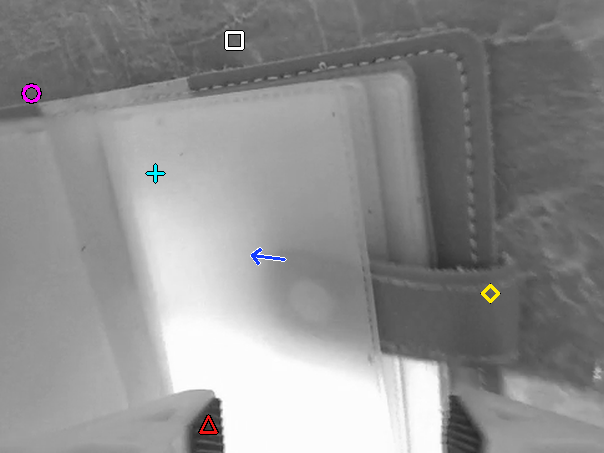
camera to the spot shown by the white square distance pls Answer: The spot shown by the white square has a depth from the camera of 0.100 meters.
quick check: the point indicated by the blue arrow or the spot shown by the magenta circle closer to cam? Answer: Looking at the point indicated by the blue arrow and the spot shown by the magenta circle, the camera sits closer to the point indicated by the blue arrow.
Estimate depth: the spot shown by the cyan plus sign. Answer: The scene depth at the spot shown by the cyan plus sign is 0.105 meters.
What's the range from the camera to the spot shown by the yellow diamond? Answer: From the lens, the spot shown by the yellow diamond is about 0.086 meters away.
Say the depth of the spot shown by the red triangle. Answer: From the lens, the spot shown by the red triangle is about 0.086 meters away.
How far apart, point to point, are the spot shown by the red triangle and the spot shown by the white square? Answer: The distance separating the spot shown by the red triangle and the spot shown by the white square is roughly 0.074 meters.
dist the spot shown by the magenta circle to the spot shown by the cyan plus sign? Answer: The distance from the spot shown by the magenta circle to the spot shown by the cyan plus sign is 0.045 meters.
